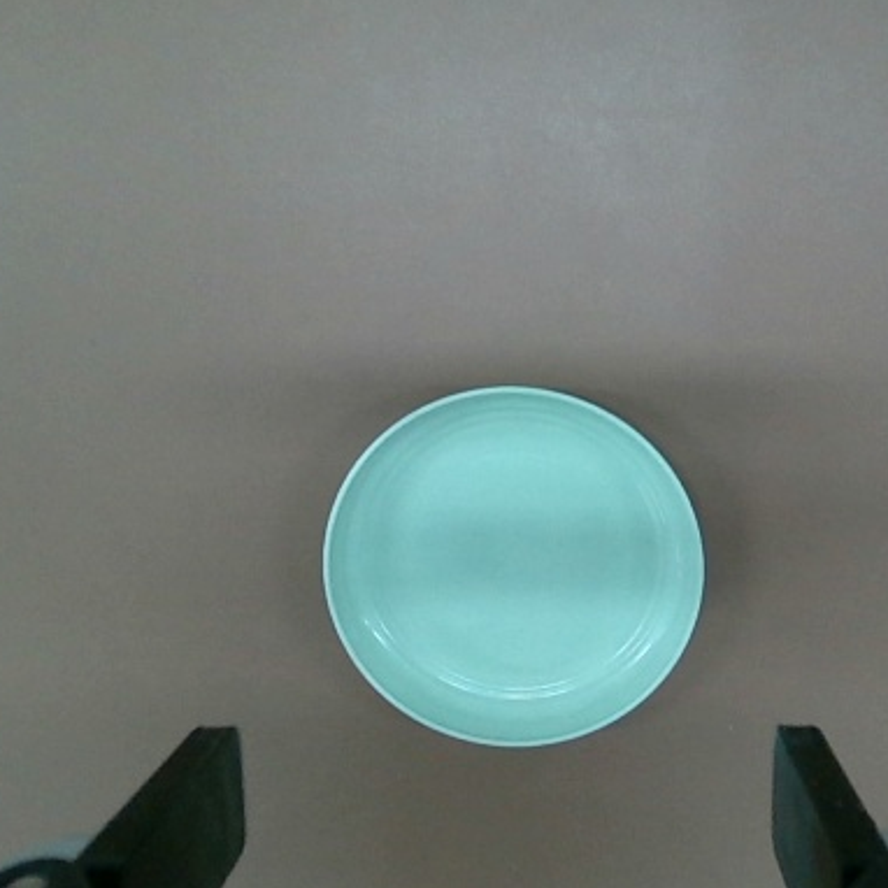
what is distance of the green plate seen at column 517, row 566 to the camera
In inches, please. Reply in plain English.
19.3 inches.
